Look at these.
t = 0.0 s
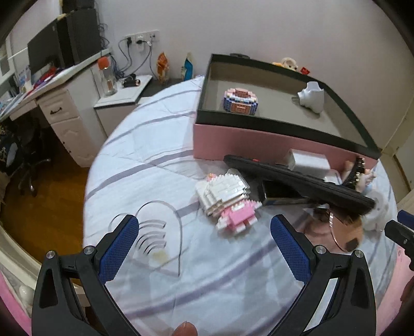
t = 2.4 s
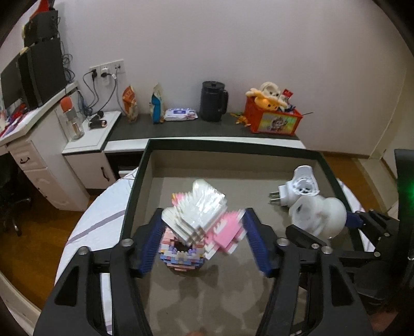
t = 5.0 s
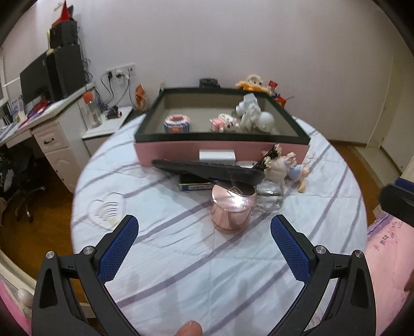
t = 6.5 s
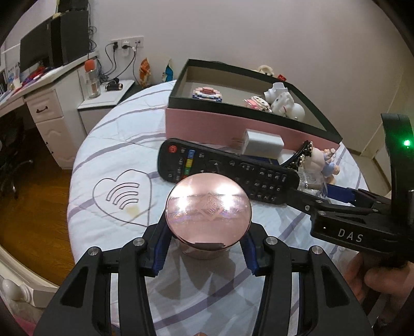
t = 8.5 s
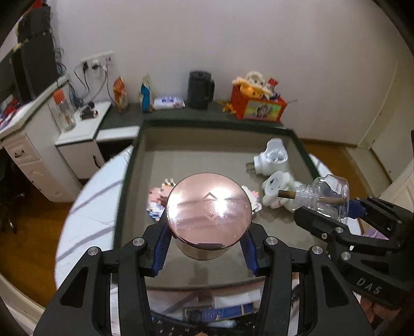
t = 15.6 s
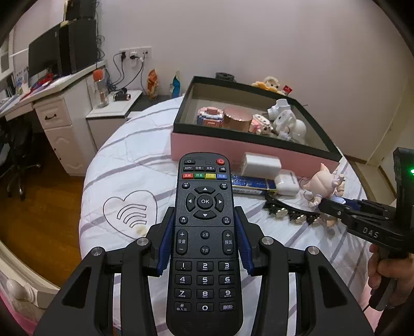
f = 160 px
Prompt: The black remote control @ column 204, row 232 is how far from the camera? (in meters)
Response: The black remote control @ column 204, row 232 has a depth from the camera of 0.10 metres.

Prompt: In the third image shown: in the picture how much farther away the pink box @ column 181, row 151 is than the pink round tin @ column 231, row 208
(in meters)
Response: The distance from the camera to the pink box @ column 181, row 151 exceeds that to the pink round tin @ column 231, row 208 by 0.09 metres.

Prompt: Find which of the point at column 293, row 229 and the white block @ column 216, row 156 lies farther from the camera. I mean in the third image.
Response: Of the point at column 293, row 229 and the white block @ column 216, row 156, the more remote from the camera is the white block @ column 216, row 156.

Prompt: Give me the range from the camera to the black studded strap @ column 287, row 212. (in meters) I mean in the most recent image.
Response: Relative to the camera, the black studded strap @ column 287, row 212 sits at a depth of 0.17 metres.

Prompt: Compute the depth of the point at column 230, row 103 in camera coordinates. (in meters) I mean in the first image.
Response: The point at column 230, row 103 appears at a camera distance of 0.21 metres.

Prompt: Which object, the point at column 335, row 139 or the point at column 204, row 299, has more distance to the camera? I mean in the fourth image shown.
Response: Looking at the point at column 335, row 139 and the point at column 204, row 299, the one further back is the point at column 335, row 139.

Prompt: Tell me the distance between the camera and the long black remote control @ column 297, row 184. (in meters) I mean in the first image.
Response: The long black remote control @ column 297, row 184 appears at a camera distance of 0.11 metres.

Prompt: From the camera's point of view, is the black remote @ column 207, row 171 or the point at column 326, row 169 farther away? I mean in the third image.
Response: Out of the point at column 326, row 169 and the black remote @ column 207, row 171, the one further from the camera is the point at column 326, row 169.

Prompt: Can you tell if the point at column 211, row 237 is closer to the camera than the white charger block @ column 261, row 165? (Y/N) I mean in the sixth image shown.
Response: Y

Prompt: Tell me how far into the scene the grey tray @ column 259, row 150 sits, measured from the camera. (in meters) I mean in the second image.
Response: The range from the camera to the grey tray @ column 259, row 150 is 0.22 metres.

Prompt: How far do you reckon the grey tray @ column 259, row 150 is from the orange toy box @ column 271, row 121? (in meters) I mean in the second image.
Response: Going straight from the grey tray @ column 259, row 150 to the orange toy box @ column 271, row 121 covers 0.75 metres.

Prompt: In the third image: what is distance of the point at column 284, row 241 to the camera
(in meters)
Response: The distance from the camera to the point at column 284, row 241 is 0.08 metres.

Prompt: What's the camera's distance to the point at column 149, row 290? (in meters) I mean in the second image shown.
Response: The image puts the point at column 149, row 290 at a depth of 0.13 metres.

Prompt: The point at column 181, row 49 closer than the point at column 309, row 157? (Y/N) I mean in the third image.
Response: N

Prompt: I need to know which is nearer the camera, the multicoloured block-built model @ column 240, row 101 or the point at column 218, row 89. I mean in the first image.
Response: Of the multicoloured block-built model @ column 240, row 101 and the point at column 218, row 89, the camera is closer to the multicoloured block-built model @ column 240, row 101.

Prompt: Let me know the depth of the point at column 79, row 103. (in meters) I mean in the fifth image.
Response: As far as I can tell, the point at column 79, row 103 is 0.80 metres from the camera.

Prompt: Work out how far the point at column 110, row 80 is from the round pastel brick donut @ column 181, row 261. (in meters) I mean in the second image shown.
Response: Straight-line distance, the point at column 110, row 80 to the round pastel brick donut @ column 181, row 261: 1.05 metres.

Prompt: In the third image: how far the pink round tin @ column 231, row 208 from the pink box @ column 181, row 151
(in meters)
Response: The segment joining the pink round tin @ column 231, row 208 and the pink box @ column 181, row 151 has a length of 0.12 metres.

